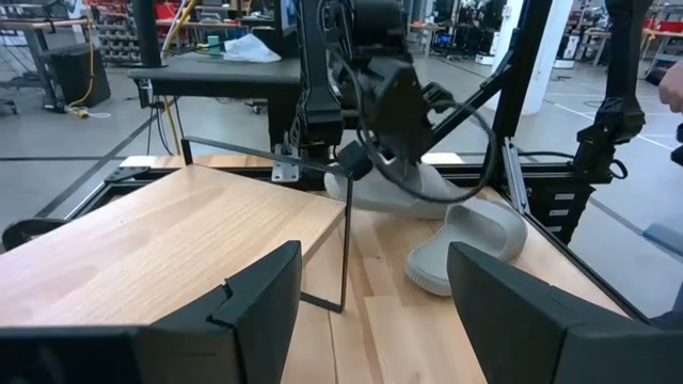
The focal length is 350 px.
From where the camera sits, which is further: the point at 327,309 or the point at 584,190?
the point at 584,190

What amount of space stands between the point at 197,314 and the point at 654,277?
87.21 inches

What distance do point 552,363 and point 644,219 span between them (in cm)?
272.6

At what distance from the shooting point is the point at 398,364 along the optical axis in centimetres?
35.2

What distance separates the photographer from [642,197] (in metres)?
2.333

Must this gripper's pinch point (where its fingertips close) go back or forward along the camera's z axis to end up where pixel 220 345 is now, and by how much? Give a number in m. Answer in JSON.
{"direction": "back", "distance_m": 0.057}

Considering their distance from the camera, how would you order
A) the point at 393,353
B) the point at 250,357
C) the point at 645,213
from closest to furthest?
the point at 250,357
the point at 393,353
the point at 645,213

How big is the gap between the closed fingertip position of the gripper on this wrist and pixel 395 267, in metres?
0.385

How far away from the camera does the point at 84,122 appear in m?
3.209

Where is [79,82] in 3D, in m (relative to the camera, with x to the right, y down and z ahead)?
(-2.670, -1.136, 3.443)

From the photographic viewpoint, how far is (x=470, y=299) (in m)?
0.091

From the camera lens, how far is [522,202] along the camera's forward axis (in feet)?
2.065

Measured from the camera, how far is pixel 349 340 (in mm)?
373

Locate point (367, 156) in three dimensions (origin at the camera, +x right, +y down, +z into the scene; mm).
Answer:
(33, -56, 496)

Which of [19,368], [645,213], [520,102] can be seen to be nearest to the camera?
[19,368]

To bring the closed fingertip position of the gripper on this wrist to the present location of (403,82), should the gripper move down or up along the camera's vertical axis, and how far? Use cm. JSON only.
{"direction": "up", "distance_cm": 13.8}

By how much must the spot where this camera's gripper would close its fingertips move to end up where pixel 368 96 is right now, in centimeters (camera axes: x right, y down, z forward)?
(1.6, -12.6, 26.6)

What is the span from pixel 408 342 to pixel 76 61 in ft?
14.119

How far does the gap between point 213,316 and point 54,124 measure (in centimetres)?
407.3

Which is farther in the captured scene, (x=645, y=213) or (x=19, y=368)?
(x=645, y=213)

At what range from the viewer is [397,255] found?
1.648ft

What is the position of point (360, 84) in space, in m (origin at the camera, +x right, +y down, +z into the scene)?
(0.017, -0.124, 0.387)

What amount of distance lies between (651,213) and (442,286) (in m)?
2.511

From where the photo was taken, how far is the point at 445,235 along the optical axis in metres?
0.502

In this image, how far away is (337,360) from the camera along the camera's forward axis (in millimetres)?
352

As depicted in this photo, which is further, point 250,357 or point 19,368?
point 250,357

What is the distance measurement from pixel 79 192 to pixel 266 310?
8.760 feet
